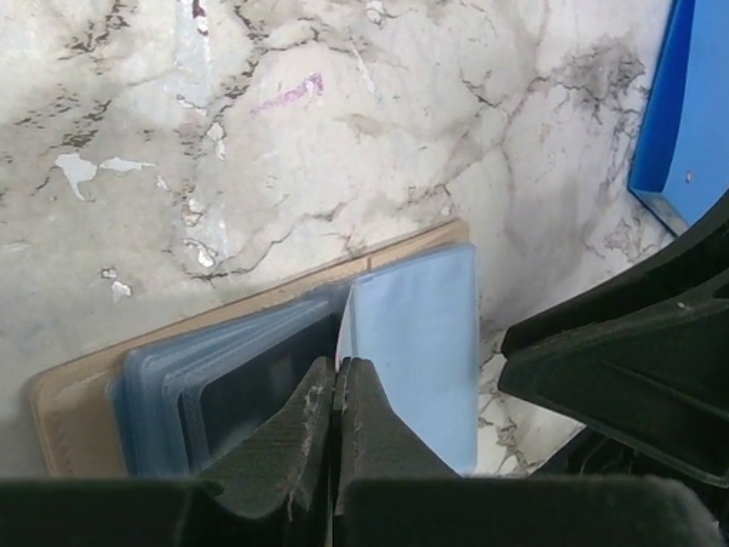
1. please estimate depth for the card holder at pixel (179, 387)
13.2 cm
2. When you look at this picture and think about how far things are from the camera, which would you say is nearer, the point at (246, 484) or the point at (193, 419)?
The point at (246, 484)
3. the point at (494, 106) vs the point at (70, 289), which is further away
The point at (494, 106)
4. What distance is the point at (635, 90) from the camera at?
34.5 cm
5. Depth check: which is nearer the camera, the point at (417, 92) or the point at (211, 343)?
The point at (211, 343)
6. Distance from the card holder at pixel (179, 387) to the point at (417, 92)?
12.5 cm
